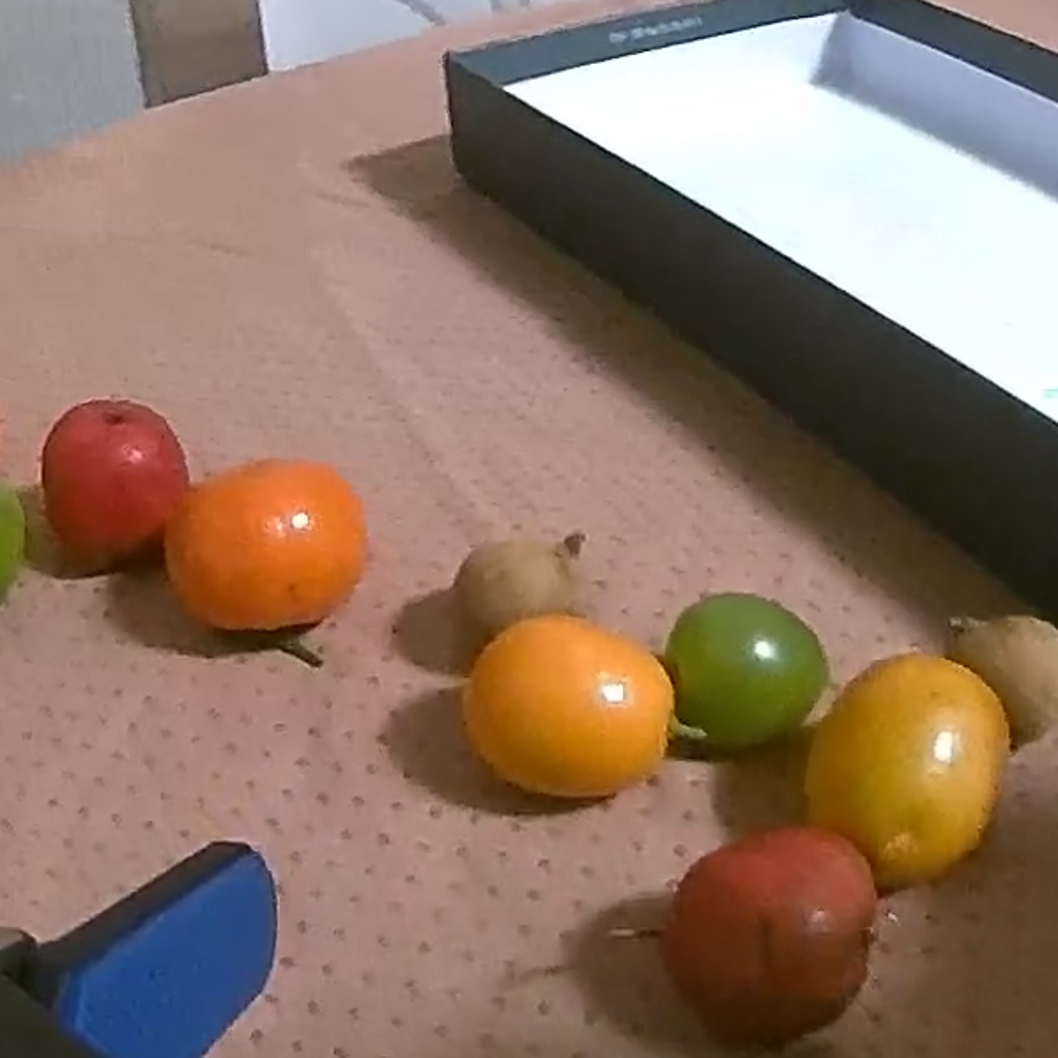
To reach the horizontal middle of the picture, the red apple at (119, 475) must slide right.
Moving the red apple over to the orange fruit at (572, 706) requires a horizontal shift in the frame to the right.
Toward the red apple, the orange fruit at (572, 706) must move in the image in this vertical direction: up.
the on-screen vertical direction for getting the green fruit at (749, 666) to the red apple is up
